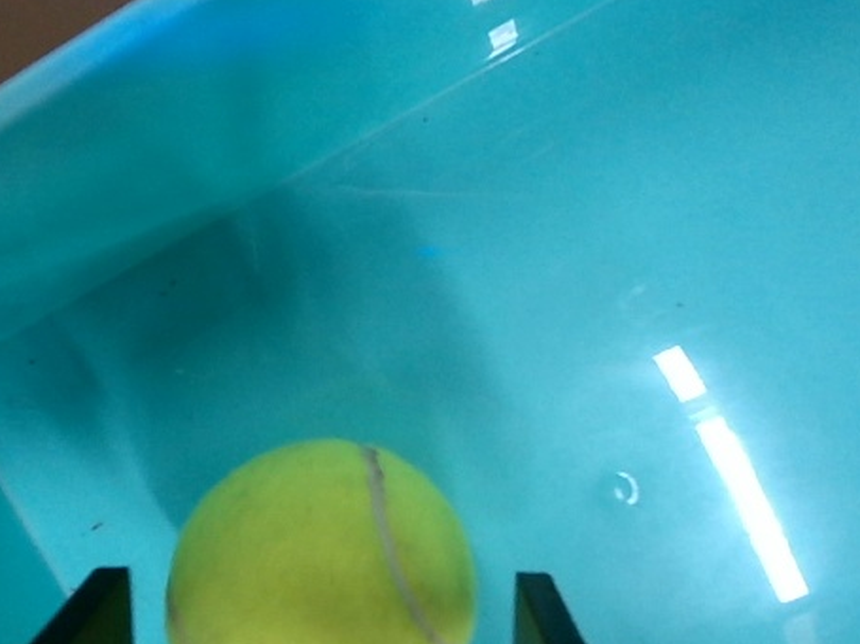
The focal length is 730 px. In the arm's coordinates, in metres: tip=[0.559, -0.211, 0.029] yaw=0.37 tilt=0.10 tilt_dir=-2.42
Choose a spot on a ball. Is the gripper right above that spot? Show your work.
Ball: at (320, 599)
Where the gripper would land: (328, 595)
Error right in the picture ≈ 0.002 m
Error up in the picture ≈ 0.013 m
Picture right, in the arm's axes = (cos(yaw), sin(yaw)) = (cos(0.37), sin(0.37)) = (0.932, 0.362)
Picture up, in the arm's axes = (-sin(yaw), cos(yaw)) = (-0.362, 0.932)
Move = error right × picture right + error up × picture up = 0.002 × (0.932, 0.362) + 0.013 × (-0.362, 0.932) = (-0.003, 0.013) m
Goal = tip + move = (0.559, -0.211) + (-0.003, 0.013) = (0.556, -0.198) m
Distance to move = √((-0.003)² + 0.013²) = 0.013 m
Lined up (within 0.02 m)? 0.013 < 0.02, so yes
